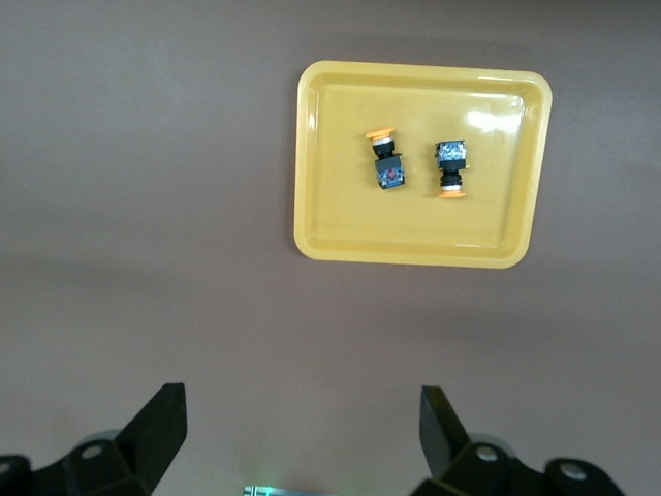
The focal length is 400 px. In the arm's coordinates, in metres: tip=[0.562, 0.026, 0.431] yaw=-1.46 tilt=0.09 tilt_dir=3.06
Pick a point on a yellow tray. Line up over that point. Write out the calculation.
Yellow tray: pixel (349, 219)
Going straight down, the gripper lands at: (327, 229)
Offset right in the image ≈ 0.032 m
Offset up in the image ≈ 0.015 m
Image right, in the arm's axes = (cos(yaw), sin(yaw)) = (cos(-1.46), sin(-1.46)) = (0.111, -0.994)
Image up, in the arm's axes = (-sin(yaw), cos(yaw)) = (0.994, 0.111)
Move = offset right × image right + offset up × image up = 0.032 × (0.111, -0.994) + 0.015 × (0.994, 0.111) = (0.018, -0.030) m
Target = tip + move = (0.562, 0.026) + (0.018, -0.030) = (0.580, -0.004) m
Length of the move = √(0.018² + (-0.030)²) = 0.035 m
Lined up already (within 0.02 m)? 0.035 ≥ 0.02, so no
